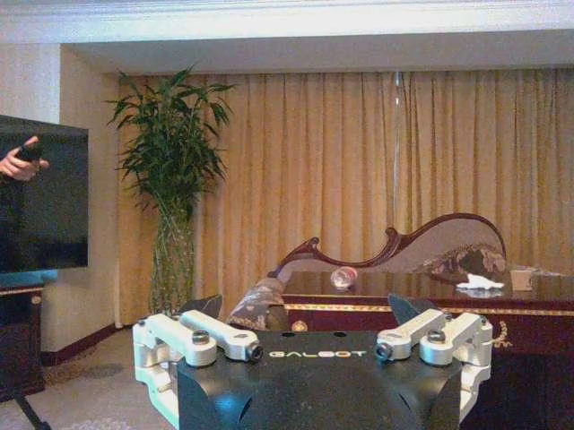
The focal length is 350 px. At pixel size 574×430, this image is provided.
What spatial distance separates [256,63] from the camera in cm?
287.2

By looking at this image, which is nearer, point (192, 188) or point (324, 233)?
point (192, 188)

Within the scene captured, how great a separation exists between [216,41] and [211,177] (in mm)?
1010

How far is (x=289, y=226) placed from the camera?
3.149 meters

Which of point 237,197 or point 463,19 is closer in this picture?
point 463,19

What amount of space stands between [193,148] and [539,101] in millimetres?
2960

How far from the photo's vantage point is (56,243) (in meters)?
2.261

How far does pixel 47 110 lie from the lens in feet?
8.214

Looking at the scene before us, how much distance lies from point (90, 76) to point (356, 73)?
2.251 m

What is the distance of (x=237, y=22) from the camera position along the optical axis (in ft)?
7.872

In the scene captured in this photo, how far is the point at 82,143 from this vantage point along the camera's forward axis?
94.46 inches

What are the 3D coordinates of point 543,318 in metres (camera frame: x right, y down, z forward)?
(0.698, 0.275, 0.961)

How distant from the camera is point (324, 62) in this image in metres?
2.850

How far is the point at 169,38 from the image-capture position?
2440 mm

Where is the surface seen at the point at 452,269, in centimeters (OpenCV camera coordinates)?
(105.1, 32.6, 226.4)

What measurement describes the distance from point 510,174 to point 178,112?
111.57 inches

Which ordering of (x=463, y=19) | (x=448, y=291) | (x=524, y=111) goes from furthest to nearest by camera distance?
(x=524, y=111) > (x=463, y=19) > (x=448, y=291)

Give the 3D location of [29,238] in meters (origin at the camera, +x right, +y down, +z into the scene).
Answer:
(-1.606, 0.123, 2.139)

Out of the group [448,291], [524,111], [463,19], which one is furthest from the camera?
[524,111]

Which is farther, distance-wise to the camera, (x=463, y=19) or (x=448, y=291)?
(x=463, y=19)

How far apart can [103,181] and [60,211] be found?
0.812 m

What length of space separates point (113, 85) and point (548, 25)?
3.410 m

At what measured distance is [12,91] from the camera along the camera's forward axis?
2516mm
